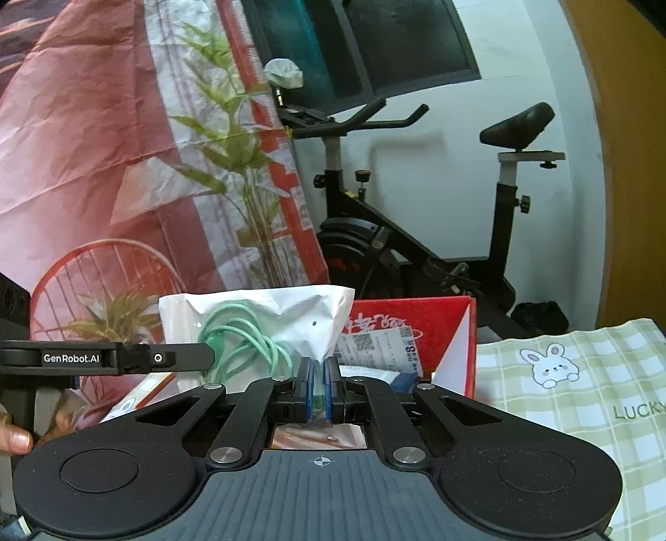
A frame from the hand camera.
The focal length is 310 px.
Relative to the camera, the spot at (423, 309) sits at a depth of 33.0 centimeters.
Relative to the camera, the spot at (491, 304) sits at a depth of 91.5 centimeters.
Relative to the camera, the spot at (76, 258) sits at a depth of 49.5 centimeters.
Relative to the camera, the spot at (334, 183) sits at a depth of 105.1 centimeters.
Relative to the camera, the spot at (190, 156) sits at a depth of 69.3 centimeters.
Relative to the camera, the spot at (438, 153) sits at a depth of 104.1 centimeters.
